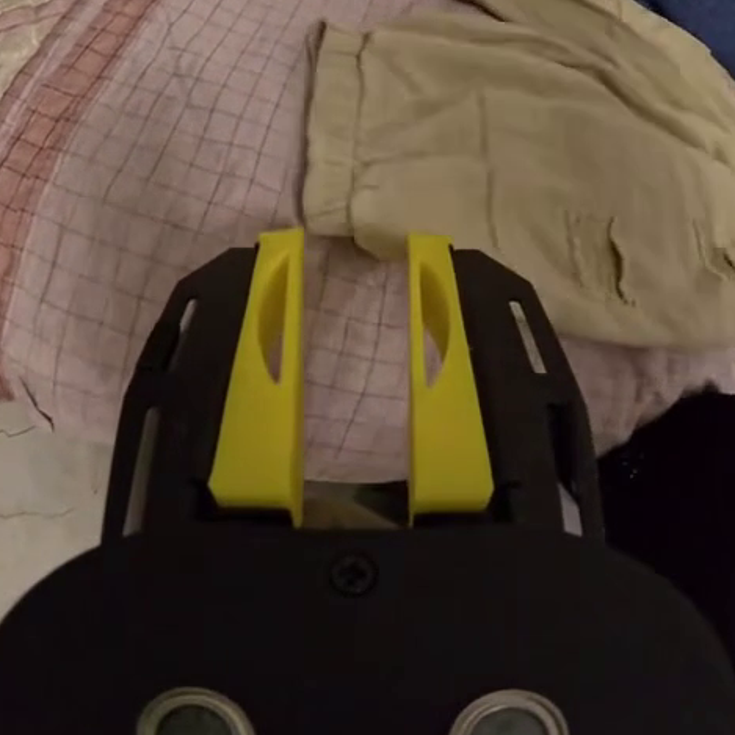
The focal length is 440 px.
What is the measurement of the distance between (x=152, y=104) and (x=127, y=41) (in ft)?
0.271

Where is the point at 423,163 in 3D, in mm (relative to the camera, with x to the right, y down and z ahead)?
(50, -171, 346)

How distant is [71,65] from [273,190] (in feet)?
0.727

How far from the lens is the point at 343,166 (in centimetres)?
32.8

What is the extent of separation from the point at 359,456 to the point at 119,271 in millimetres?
227

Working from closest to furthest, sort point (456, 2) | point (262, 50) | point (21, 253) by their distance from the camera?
point (21, 253), point (262, 50), point (456, 2)

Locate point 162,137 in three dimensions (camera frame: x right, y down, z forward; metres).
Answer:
(-0.160, -0.167, 0.281)

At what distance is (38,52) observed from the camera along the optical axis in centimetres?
25.7

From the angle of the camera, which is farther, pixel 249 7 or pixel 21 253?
pixel 249 7

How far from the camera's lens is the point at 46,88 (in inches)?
10.00

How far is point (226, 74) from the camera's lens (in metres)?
0.305

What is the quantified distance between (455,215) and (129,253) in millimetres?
253

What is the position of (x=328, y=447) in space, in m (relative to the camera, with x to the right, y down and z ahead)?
(-0.030, 0.062, 0.343)

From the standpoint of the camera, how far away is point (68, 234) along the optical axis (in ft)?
0.850

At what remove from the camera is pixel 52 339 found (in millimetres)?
270

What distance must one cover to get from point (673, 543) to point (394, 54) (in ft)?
1.803

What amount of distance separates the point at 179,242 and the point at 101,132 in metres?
0.115

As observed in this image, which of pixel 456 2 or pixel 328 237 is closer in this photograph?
pixel 328 237

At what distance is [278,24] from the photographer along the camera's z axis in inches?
13.16

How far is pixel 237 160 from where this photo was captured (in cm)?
29.8

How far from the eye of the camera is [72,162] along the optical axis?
0.845ft

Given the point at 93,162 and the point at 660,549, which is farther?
the point at 660,549

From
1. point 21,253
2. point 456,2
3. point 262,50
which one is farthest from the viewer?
point 456,2
